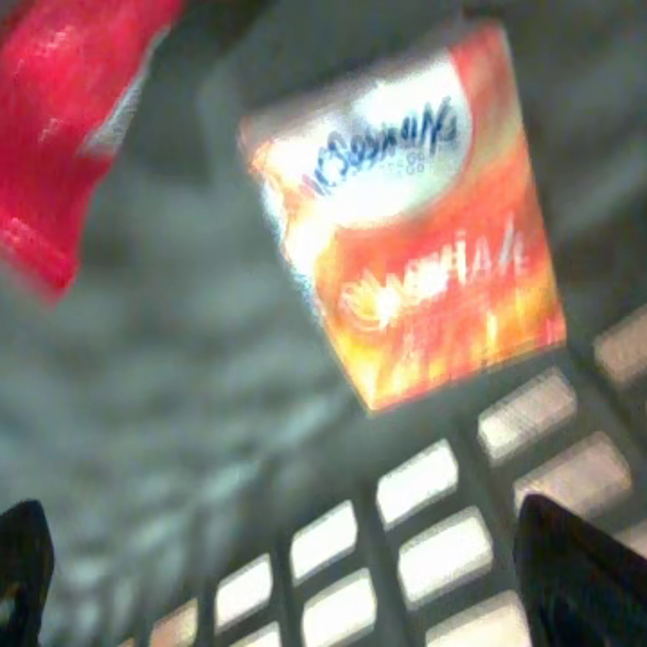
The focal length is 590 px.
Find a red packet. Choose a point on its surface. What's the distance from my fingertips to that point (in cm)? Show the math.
Where the fingertips would meet: pixel (281, 530), depth: about 9.5 cm
Red packet: pixel (387, 159), depth: about 10.7 cm
Forward = object depth - fingertip depth = 10.7 - 9.5 = 1.2 cm
Right of the fingertips: about 1.9 cm
Down from the fingertips: about -6.4 cm
Total distance = sqrt(forward^2 + right^2 + down^2) = sqrt(1.2^2 + 1.9^2 + (-6.4)^2) = 6.8 cm
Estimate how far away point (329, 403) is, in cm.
17.6
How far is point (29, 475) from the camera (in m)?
0.19
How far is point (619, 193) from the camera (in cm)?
14.2
